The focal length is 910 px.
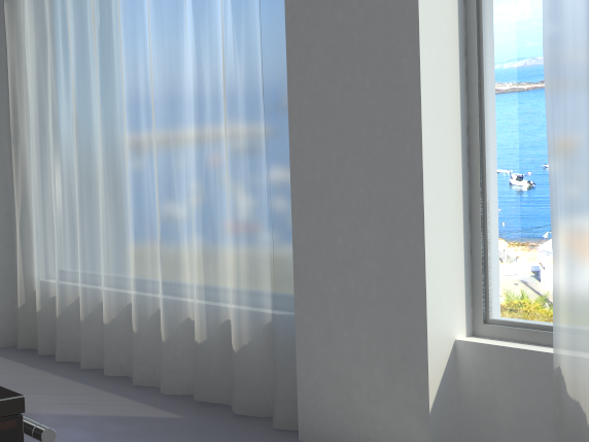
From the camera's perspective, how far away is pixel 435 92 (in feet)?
11.0

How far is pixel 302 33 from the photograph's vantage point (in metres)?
3.79

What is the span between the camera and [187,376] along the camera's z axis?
4769 millimetres

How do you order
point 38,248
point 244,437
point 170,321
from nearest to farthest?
point 244,437 < point 170,321 < point 38,248

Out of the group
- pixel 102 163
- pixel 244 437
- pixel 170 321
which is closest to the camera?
pixel 244 437

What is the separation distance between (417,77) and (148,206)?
2.12 m

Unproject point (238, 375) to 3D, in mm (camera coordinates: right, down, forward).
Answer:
(-267, 733, 4321)

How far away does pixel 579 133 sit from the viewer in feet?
9.53

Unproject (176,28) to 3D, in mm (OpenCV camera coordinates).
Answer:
(-610, -994, 4693)

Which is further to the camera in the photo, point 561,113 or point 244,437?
point 244,437

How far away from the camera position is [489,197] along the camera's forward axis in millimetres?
3445

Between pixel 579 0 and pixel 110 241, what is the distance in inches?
126

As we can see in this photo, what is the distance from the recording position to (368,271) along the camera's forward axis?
3559 millimetres

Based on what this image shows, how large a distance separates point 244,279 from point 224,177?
0.53 metres

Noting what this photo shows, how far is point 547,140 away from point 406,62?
0.61m

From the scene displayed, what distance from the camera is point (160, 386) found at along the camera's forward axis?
500 centimetres

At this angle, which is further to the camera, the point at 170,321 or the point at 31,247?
the point at 31,247

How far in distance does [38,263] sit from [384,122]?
335 cm

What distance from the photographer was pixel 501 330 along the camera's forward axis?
3.40 metres

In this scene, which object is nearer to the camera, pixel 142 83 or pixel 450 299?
pixel 450 299

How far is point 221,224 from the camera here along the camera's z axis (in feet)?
14.7

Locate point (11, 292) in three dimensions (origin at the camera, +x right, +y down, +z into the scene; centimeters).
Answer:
(-206, 52, 656)

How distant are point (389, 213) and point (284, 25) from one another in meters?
1.06
